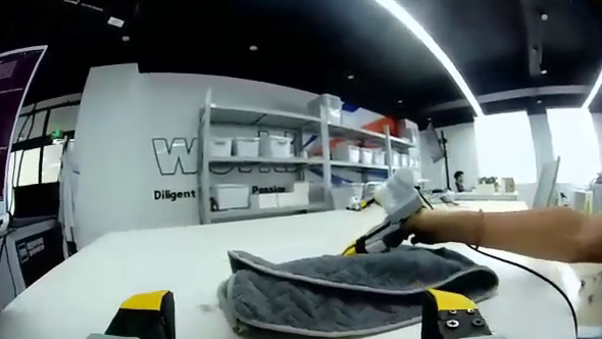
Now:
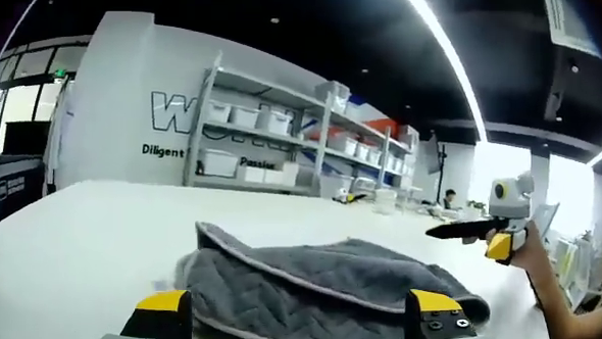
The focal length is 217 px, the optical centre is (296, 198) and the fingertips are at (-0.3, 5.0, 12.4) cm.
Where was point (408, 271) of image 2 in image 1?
[417, 257]
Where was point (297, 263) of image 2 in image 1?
[317, 268]
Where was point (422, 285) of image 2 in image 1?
[431, 267]
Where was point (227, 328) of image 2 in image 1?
[267, 325]
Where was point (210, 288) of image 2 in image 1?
[251, 298]
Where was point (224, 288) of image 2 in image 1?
[262, 296]
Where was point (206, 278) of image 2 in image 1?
[246, 291]
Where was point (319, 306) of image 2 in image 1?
[340, 298]
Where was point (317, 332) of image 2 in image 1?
[341, 318]
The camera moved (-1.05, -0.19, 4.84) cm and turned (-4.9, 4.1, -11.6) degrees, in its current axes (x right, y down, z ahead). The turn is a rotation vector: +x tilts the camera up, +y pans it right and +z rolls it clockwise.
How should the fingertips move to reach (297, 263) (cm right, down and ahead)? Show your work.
Match in image 1: (317, 268)
Lens distortion: small
Without the rotation = (317, 268) rotated by (4.9, -4.1, 11.6) degrees = (289, 249)
Disparity in y = 249 - 263 = -14 px
Pixels from centre = 249 - 198 = 51 px
Depth = (focal length * move down - pixels from centre * move ahead) / disparity = (217 * (-0.19) - 51 * 4.84) / (-14) = (-41.23 - 246.84) / (-14) = -288.07 / (-14) = 20.6 cm
Right of the camera: about 0.1 cm
Down from the camera: about 6.4 cm
Offset = (right, down, depth) - fingertips = (0.1, 6.4, 20.6) - (-0.3, 5.0, 12.4) = (0.4, 1.4, 8.2) cm
Would closing now pinch that exact spot? no
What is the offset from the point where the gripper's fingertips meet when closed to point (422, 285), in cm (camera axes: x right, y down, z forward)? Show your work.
Match in image 1: (431, 267)
Lens distortion: too large to triangulate
Depth by eye: about 21.0 cm
Right of the camera: about 15.0 cm
Down from the camera: about 10.3 cm
Offset = (right, down, depth) - fingertips = (15.0, 10.3, 21.0) - (-0.3, 5.0, 12.4) = (15.3, 5.3, 8.6) cm
Would closing now pinch that exact spot? no
